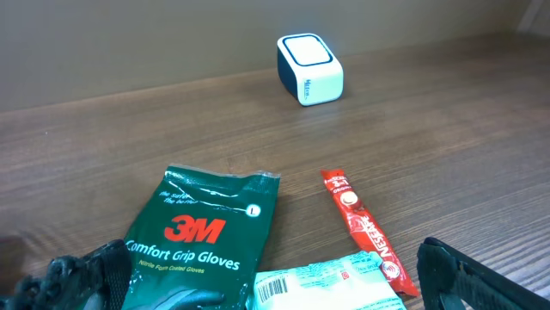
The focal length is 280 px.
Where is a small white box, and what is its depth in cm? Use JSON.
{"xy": [308, 64], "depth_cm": 46.7}
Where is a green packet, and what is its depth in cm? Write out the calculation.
Location: (195, 239)
Edge pixels: (126, 236), (264, 245)
Span in the image = √((264 - 126)² + (245 - 236)²) = 138 px
Actual span ≈ 13.3 cm
Depth = focal length × actual span / span in the image = 280 × 13.3 / 138 = 27.0 cm
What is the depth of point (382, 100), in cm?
50.0
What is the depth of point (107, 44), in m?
0.490
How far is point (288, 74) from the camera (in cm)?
48.9
